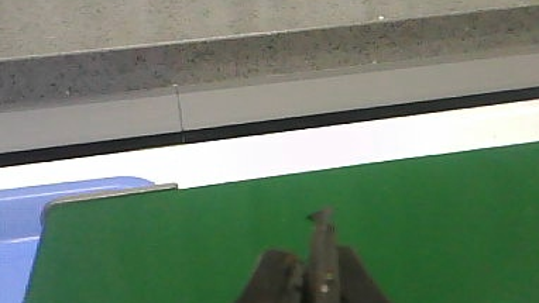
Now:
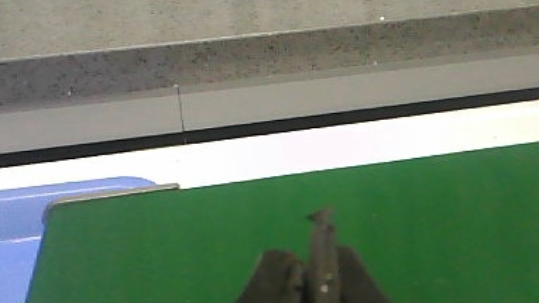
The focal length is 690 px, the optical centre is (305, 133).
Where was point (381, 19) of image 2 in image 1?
[380, 18]
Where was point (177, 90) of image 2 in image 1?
[176, 90]
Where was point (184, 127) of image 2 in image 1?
[182, 127]
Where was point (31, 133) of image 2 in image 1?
[29, 132]
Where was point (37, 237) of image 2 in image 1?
[35, 237]
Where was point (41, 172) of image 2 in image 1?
[38, 172]
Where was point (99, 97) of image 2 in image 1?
[97, 97]
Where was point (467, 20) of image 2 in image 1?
[467, 19]
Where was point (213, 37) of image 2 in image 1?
[212, 36]
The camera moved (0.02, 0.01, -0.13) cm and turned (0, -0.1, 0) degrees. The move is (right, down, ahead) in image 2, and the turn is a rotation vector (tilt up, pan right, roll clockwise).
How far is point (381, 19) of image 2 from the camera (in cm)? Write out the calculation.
Same point in image 1: (380, 18)
Lens distortion: small
Without the rotation = (380, 18) rotated by (0, 0.1, 0) degrees = (381, 18)
Shift in y = 18 - 19 = -1 px, too small to triangulate
Depth by eye ~ 57.4 cm
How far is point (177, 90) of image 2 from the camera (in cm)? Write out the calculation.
Same point in image 1: (176, 90)
Lens distortion: small
Without the rotation = (176, 90) rotated by (0, 0.1, 0) degrees = (177, 90)
Shift in x = 177 - 177 = 0 px, too small to triangulate
Depth by eye ~ 57.5 cm
